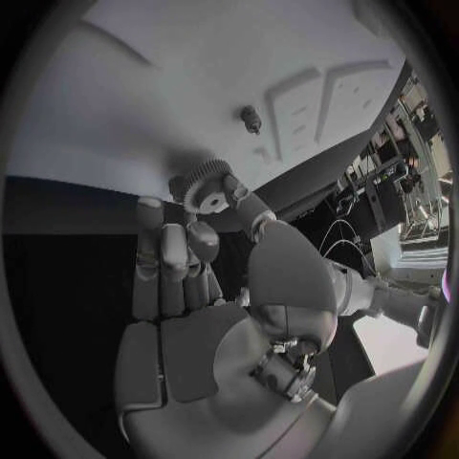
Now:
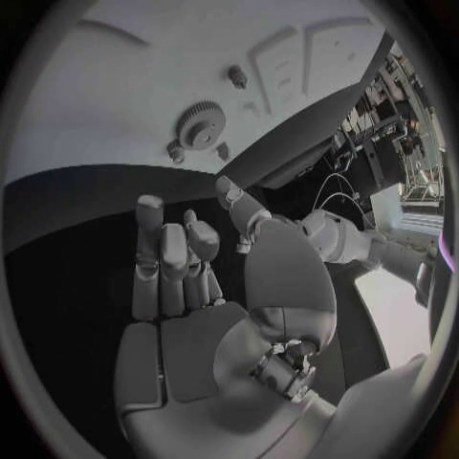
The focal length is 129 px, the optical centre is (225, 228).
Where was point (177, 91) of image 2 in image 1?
[184, 127]
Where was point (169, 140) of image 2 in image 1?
[172, 175]
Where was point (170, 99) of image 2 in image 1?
[176, 135]
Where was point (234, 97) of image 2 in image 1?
[245, 140]
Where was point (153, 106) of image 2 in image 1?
[157, 139]
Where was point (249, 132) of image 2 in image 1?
[256, 176]
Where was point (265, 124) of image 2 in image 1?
[273, 170]
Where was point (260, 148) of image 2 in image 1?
[266, 192]
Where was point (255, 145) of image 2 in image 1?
[261, 189]
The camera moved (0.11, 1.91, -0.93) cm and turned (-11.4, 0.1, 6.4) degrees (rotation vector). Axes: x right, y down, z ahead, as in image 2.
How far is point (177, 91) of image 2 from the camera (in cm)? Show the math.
Same point in image 1: (184, 127)
Lens distortion: too large to triangulate
Depth ≈ 8.4 cm
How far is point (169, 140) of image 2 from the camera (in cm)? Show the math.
Same point in image 1: (172, 175)
Lens distortion: too large to triangulate
Depth ≈ 13.4 cm
